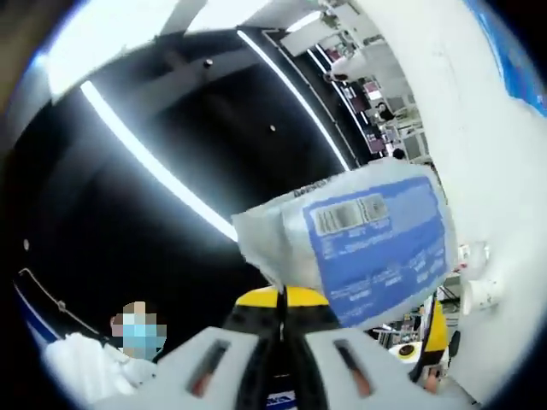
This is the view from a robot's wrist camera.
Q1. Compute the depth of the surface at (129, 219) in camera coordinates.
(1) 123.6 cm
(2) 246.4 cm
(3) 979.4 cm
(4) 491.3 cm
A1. 1

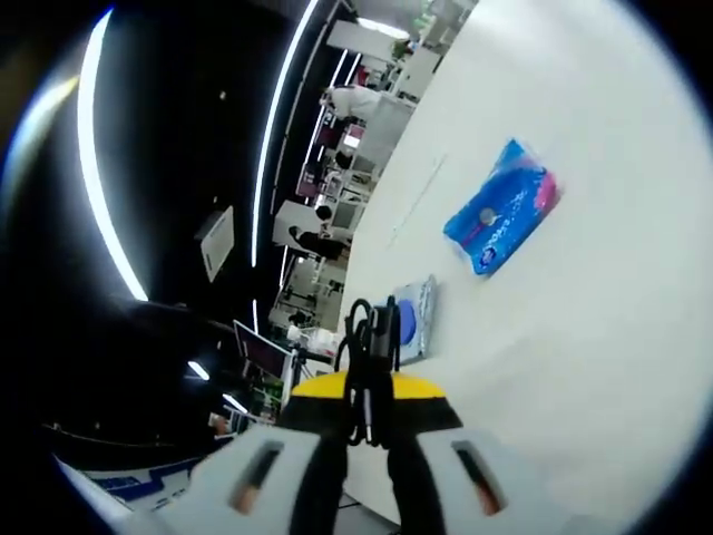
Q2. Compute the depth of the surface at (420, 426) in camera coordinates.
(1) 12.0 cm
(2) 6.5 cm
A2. 2

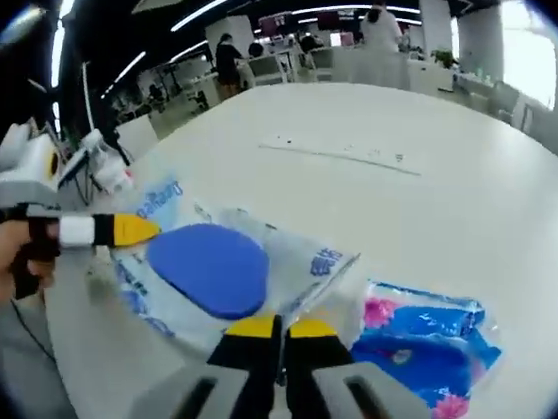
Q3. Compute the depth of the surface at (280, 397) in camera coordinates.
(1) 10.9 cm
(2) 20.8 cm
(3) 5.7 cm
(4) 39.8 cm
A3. 1

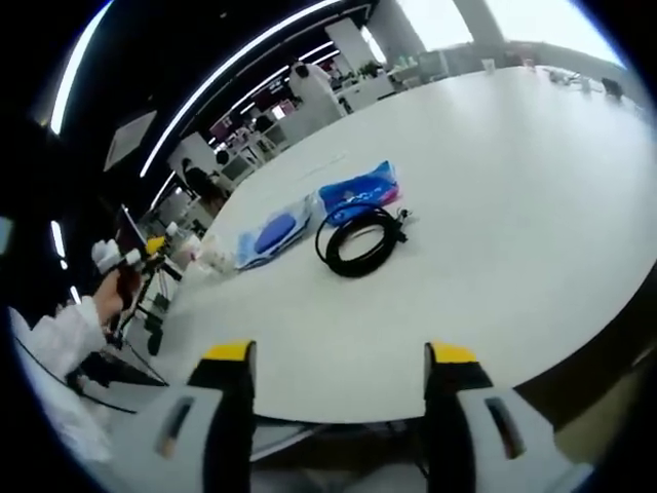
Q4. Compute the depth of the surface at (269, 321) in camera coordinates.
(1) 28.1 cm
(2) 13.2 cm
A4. 1

